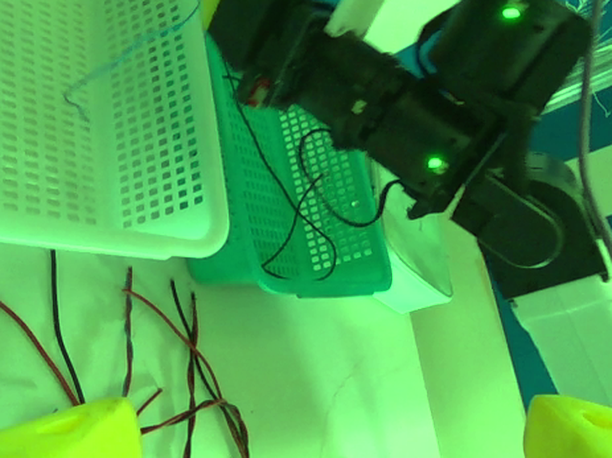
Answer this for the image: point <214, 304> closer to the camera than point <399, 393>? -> Yes.
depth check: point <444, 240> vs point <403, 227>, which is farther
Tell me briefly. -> point <444, 240>
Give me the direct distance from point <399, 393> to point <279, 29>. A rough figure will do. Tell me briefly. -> Around 60 centimetres, point to point.
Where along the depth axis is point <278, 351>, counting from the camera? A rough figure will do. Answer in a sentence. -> It's 57 centimetres away.
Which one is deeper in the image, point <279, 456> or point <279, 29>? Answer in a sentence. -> It would be point <279, 456>.
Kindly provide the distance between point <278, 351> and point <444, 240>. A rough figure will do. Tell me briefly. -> Around 49 centimetres.
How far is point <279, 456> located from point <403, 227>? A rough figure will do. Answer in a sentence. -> My estimate is 37 centimetres.
